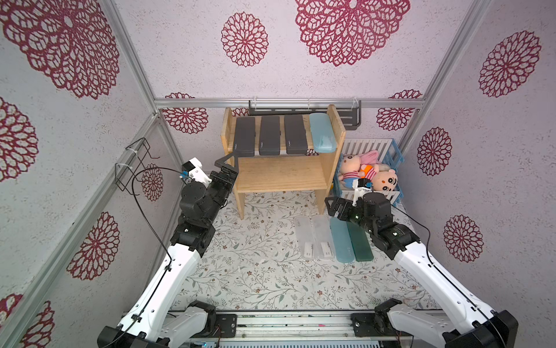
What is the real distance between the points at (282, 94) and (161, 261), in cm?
89.2
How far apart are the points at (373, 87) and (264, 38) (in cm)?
49.0
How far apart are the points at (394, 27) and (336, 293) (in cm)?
98.8
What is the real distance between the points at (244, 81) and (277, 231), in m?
0.666
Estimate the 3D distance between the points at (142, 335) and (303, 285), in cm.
59.2
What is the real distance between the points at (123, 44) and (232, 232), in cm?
81.8
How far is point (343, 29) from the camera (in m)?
0.763
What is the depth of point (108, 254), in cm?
71.9
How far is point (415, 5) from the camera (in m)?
0.715
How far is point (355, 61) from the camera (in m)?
0.845
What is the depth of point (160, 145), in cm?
105.5
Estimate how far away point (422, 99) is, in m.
0.954
